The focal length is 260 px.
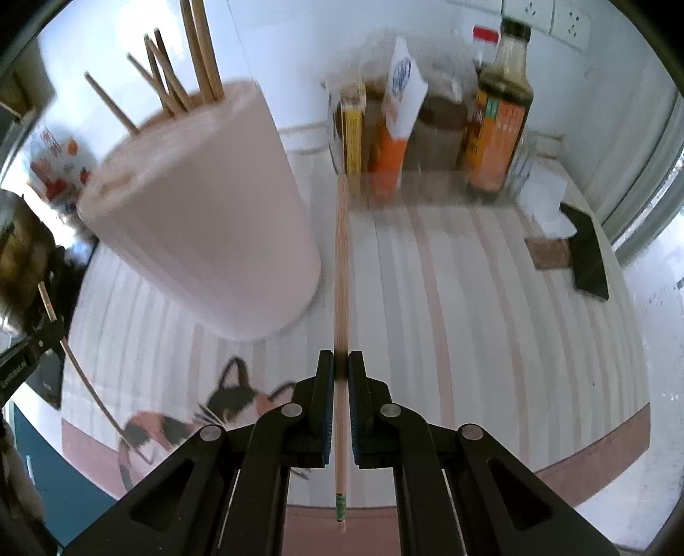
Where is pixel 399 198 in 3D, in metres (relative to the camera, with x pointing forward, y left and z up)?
(0.298, -0.071, 0.111)

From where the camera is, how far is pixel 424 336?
0.24 metres

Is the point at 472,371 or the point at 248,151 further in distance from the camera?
the point at 472,371

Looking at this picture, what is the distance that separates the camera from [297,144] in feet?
1.21

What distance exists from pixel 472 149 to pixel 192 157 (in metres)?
0.28

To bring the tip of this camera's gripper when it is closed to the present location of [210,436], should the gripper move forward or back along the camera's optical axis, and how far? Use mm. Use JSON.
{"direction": "back", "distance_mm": 65}

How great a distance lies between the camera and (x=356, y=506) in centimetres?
17.5

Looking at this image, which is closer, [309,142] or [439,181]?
[439,181]

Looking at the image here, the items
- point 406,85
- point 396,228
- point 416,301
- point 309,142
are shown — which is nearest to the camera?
point 406,85

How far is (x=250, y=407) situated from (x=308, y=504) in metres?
0.11

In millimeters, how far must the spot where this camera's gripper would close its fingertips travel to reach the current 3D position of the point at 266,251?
95

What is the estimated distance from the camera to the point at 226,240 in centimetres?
14.3

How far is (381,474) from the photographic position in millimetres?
187

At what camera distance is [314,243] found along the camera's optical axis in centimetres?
26.0

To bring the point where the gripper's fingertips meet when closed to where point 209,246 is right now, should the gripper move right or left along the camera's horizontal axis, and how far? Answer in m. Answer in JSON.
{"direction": "left", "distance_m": 0.077}

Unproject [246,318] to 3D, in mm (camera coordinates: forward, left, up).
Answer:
(216, 80, -24)

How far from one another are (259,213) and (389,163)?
0.526 feet

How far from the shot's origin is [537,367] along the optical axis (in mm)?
206

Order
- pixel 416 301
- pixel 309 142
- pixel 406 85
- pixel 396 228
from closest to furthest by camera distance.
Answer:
pixel 406 85, pixel 416 301, pixel 396 228, pixel 309 142

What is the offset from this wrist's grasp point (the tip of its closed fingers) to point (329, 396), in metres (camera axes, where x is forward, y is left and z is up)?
(-0.039, 0.005, -0.002)

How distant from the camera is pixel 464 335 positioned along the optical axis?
232 mm

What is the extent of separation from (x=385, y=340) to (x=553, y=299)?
20.8 centimetres

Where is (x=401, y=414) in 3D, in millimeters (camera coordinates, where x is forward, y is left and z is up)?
(80, -20, -41)

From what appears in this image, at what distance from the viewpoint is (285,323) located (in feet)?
0.82

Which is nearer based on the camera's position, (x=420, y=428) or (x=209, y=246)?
(x=420, y=428)

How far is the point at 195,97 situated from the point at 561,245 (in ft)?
1.42

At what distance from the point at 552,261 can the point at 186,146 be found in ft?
1.22
